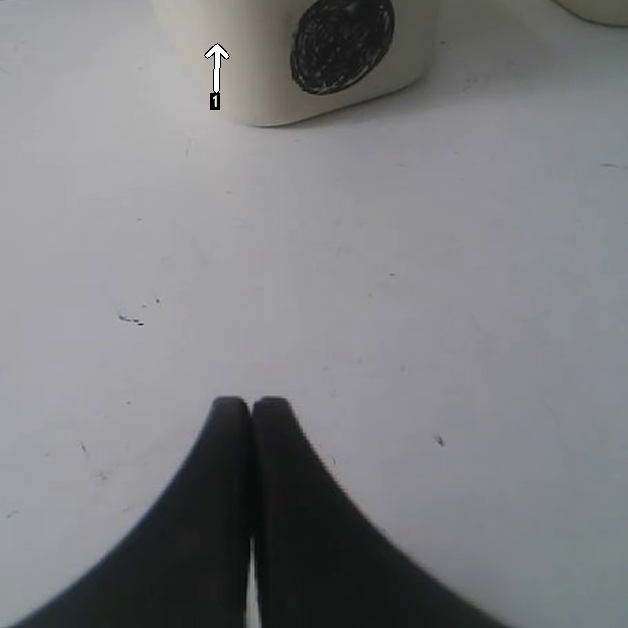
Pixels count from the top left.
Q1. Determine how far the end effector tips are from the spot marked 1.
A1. Estimated at 30.4 centimeters.

